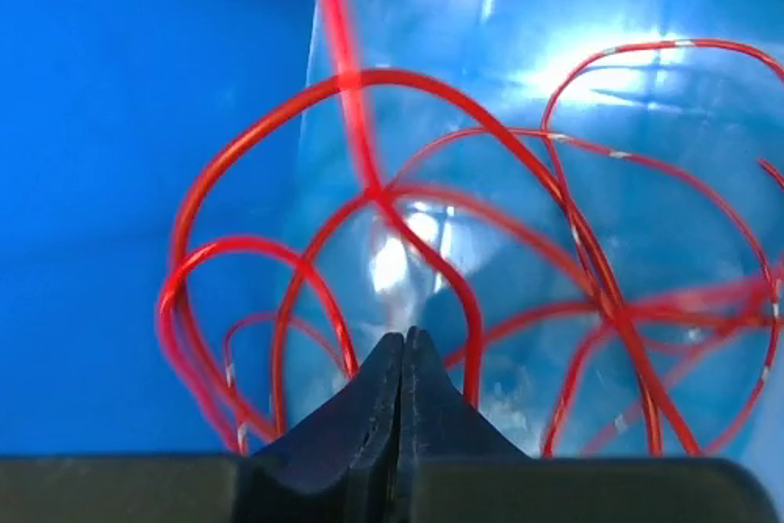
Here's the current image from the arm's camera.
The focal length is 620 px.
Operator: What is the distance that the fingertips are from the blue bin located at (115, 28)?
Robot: About 0.090 metres
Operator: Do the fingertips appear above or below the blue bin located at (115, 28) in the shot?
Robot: Below
